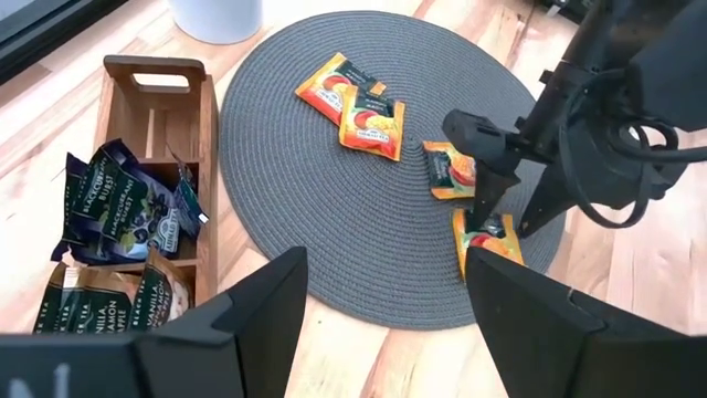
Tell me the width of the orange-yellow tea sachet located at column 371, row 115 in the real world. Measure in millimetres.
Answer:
Best guess: 63 mm.
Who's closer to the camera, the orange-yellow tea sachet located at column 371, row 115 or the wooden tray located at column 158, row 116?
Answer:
Pretty sure it's the wooden tray.
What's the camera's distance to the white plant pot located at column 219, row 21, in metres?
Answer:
Around 0.346 m.
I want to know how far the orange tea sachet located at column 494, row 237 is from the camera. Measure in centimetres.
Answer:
The camera is 33.5 cm from the orange tea sachet located at column 494, row 237.
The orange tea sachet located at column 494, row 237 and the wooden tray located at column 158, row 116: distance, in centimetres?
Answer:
It comes to 31.9 cm.
